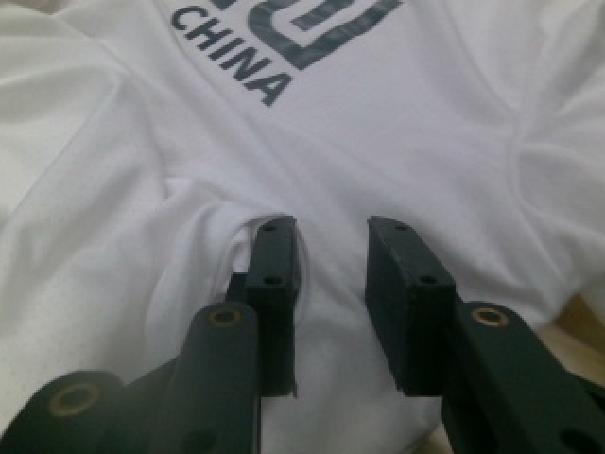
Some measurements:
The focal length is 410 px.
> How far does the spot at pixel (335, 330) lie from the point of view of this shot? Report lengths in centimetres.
9.4
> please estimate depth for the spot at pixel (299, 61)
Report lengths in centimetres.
16.4
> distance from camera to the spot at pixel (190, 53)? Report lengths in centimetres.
17.0
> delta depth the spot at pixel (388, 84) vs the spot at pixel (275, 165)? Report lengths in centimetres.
2.7
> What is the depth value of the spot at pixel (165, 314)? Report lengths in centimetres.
9.3
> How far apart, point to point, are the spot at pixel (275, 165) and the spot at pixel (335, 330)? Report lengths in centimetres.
5.7
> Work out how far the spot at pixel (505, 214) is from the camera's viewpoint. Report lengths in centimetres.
10.7
